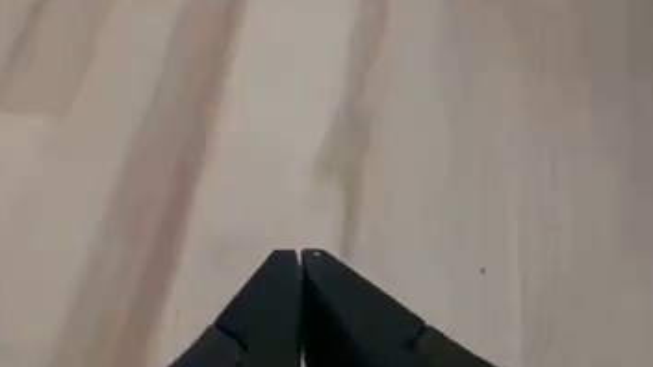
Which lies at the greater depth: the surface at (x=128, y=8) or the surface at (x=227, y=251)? surface at (x=128, y=8)
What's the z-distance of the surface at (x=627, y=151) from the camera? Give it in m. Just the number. 0.192
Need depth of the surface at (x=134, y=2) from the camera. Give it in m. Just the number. 0.201
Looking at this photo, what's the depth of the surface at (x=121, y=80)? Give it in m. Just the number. 0.187
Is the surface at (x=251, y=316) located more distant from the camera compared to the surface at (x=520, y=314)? no
